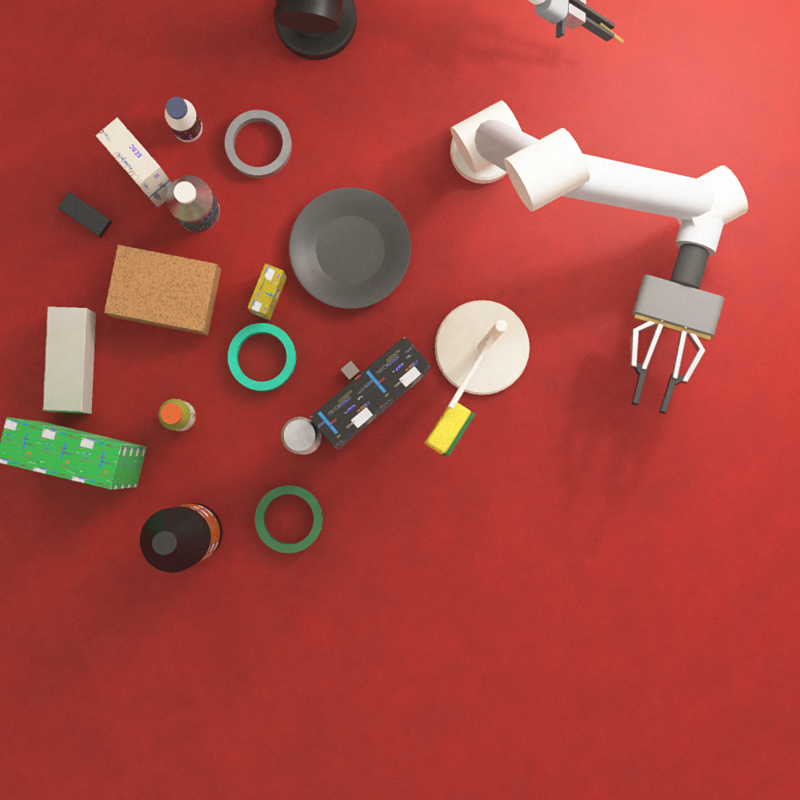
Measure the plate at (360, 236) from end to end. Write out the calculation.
Real size ~ 18.3 cm
Opposite edges: (307, 290), (392, 205)
Apparent size = sqrt((392 - 307)**2 + (290 - 205)**2) = 120 px
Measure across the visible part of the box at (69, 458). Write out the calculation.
Real size ~ 6.6 cm
Opposite edges: (65, 477), (76, 431)
Apparent size = sqrt((76 - 65)**2 + (477 - 431)**2) = 47 px
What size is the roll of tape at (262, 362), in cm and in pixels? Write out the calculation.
Real size ~ 10.2 cm
Opposite edges: (262, 323), (262, 390)
Apparent size = 390 - 323 = 67 px
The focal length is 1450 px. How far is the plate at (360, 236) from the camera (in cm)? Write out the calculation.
Distance = focal length * real size / apparent size = 1450 * 18.3 / 120 = 221.1 cm
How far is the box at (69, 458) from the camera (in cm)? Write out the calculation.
Distance = focal length * real size / apparent size = 1450 * 6.6 / 47 = 203.6 cm
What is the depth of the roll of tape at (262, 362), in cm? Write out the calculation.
Distance = focal length * real size / apparent size = 1450 * 10.2 / 67 = 220.7 cm
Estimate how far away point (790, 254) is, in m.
2.241
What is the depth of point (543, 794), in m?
2.199
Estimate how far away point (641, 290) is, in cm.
206.6
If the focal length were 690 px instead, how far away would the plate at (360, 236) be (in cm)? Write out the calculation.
Distance = focal length * real size / apparent size = 690 * 18.3 / 120 = 105.2 cm
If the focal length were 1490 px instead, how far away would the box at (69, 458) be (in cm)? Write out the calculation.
Distance = focal length * real size / apparent size = 1490 * 6.6 / 47 = 209.2 cm
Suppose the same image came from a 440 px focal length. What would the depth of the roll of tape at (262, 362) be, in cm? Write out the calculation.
Distance = focal length * real size / apparent size = 440 * 10.2 / 67 = 67.0 cm
